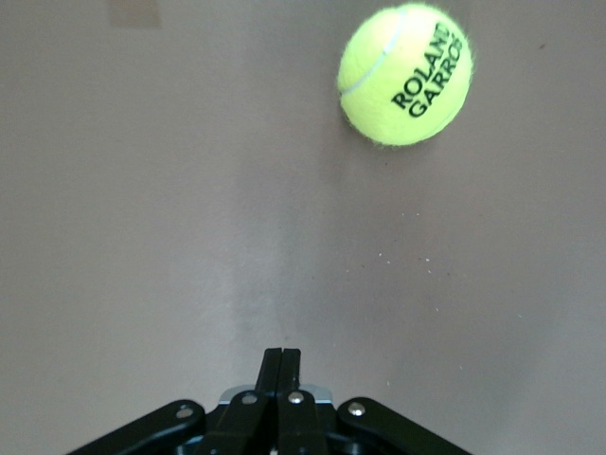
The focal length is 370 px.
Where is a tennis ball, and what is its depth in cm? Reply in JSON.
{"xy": [407, 63], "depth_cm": 16.4}
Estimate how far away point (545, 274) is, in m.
0.281
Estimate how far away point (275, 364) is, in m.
0.145
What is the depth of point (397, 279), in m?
0.282
